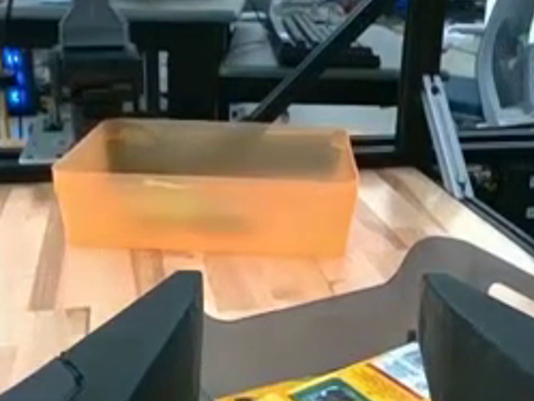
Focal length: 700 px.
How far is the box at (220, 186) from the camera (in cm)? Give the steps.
True size ≈ 24.4 cm
Opposite edges: (54, 179), (356, 193)
Apparent size = sqrt((356 - 54)^2 + (193 - 179)^2) = 302 px
Distance from the camera = focal length * true size / apparent size = 700 * 24.4 / 302 = 56.6 cm
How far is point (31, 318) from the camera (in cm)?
47.7
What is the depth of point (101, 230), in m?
0.580
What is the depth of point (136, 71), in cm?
73.1
